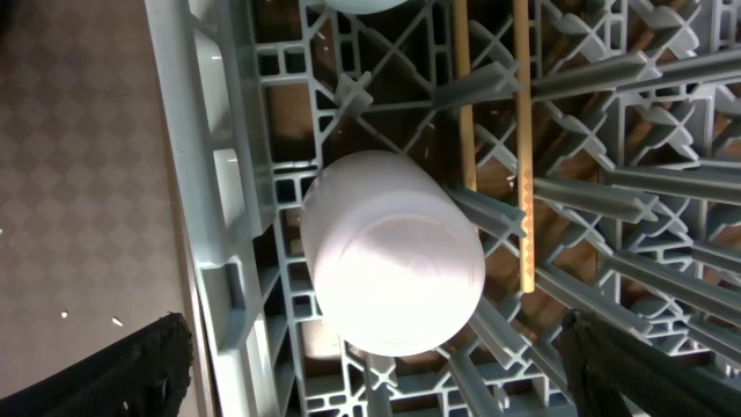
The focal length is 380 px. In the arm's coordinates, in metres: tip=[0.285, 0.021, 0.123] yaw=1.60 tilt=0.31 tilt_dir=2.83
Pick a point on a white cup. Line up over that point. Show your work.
White cup: pixel (389, 239)
Going straight down, the gripper lands at: (358, 306)
Error right in the image ~ 0.010 m
Error up in the image ~ 0.022 m
Image right, in the arm's axes = (cos(yaw), sin(yaw)) = (cos(1.60), sin(1.60)) = (-0.029, 1.000)
Image up, in the arm's axes = (-sin(yaw), cos(yaw)) = (-1.000, -0.029)
Move = error right * image right + error up * image up = 0.010 * (-0.029, 1.000) + 0.022 * (-1.000, -0.029) = (-0.022, 0.009) m
Target = tip + move = (0.285, 0.021) + (-0.022, 0.009) = (0.263, 0.030) m
Length of the move = sqrt((-0.022)**2 + 0.009**2) = 0.024 m
Lined up to begin with (within 0.02 m)? 0.024 >= 0.02, so no
